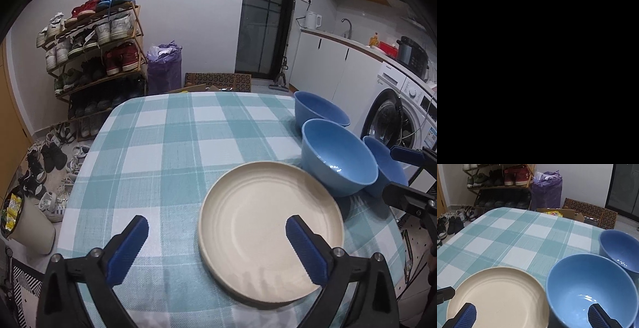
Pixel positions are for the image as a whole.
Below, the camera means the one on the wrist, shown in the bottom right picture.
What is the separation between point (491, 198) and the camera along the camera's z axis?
128.3 cm

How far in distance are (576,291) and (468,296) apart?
0.771 ft

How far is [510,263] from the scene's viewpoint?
358 millimetres

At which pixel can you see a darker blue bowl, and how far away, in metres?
(626, 251), 0.358 metres

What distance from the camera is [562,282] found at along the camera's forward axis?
0.26 metres

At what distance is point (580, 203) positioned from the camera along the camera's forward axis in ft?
3.76

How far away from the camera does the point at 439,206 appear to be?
1.66 metres

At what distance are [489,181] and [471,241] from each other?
0.89 metres

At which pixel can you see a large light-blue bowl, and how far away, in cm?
(590,293), 26.8 cm

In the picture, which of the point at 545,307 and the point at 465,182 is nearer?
the point at 545,307

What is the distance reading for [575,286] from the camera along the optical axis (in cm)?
27.4

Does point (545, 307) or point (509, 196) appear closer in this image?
point (545, 307)

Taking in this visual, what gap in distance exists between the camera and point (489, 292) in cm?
27.0

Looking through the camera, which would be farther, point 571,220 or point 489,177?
point 489,177

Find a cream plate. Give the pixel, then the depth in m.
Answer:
(501, 313), 0.238 m

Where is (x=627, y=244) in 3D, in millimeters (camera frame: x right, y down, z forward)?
(274, -14, 355)

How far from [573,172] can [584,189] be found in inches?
6.96

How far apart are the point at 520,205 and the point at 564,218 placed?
67.0cm

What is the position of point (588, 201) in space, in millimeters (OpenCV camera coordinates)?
(453, -421, 1146)

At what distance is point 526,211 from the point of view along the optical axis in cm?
62.1
